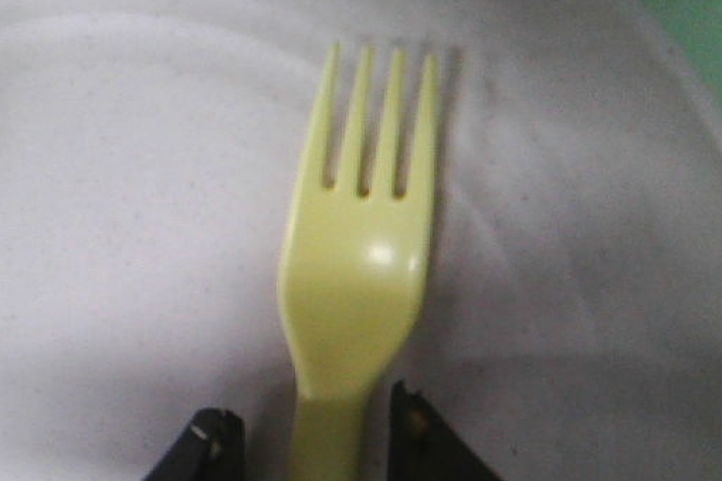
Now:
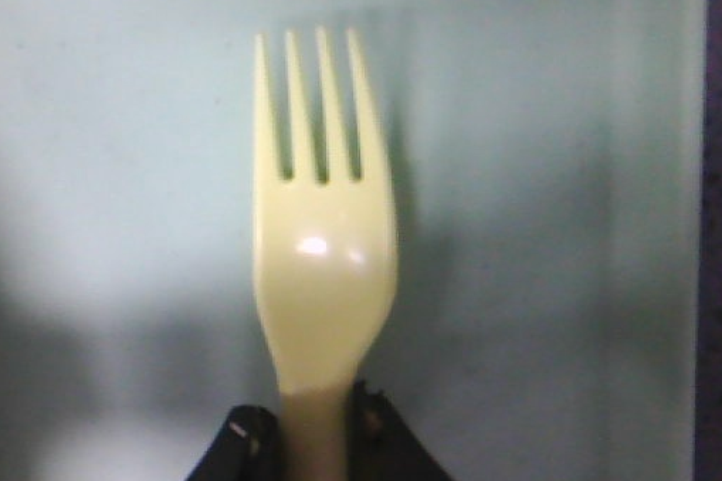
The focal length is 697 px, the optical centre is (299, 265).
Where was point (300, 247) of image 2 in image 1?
moved
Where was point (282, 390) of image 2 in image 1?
moved
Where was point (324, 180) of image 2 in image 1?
moved
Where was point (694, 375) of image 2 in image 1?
out of view
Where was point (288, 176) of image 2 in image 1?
moved
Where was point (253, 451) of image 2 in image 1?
on the gripper
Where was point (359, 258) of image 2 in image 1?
moved
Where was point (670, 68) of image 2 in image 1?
out of view
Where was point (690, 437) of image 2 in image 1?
out of view
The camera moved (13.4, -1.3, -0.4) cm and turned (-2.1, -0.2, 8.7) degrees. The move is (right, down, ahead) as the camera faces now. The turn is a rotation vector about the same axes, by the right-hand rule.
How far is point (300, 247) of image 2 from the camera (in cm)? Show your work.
Match in image 1: it moved, so can't triangulate
Depth: about 11.4 cm
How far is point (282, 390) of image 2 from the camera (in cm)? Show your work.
Match in image 1: it moved, so can't triangulate
Depth: about 11.3 cm
